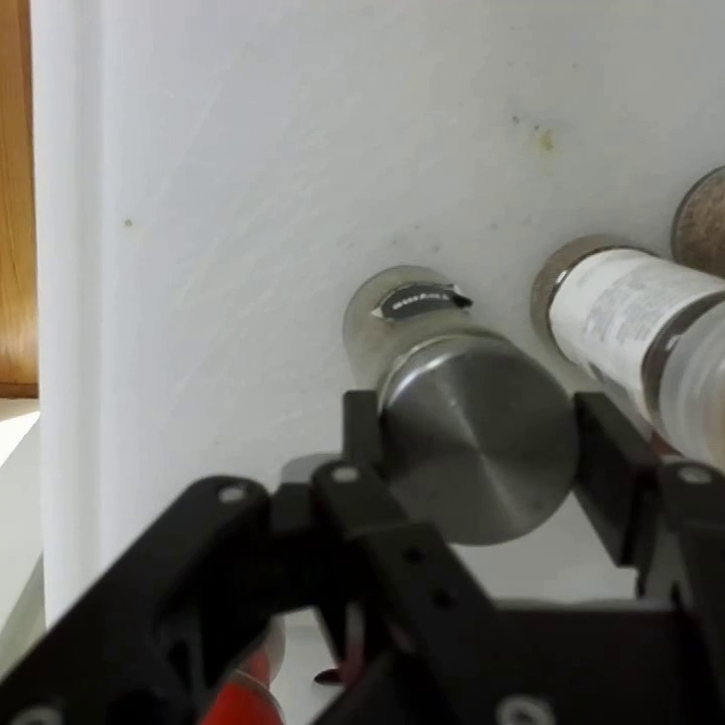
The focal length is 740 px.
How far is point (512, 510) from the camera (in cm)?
15.6
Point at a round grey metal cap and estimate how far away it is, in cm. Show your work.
Position in the image: (479, 424)
Endpoints: (470, 335), (491, 544)
Size in the image = sqrt((491 - 470)^2 + (544 - 335)^2) = 210 px
Real size: about 4.5 cm
Distance = focal length * real size / size in the image = 740 * 4.5 / 210 = 15.9 cm
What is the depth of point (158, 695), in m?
0.081
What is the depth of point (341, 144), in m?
0.233
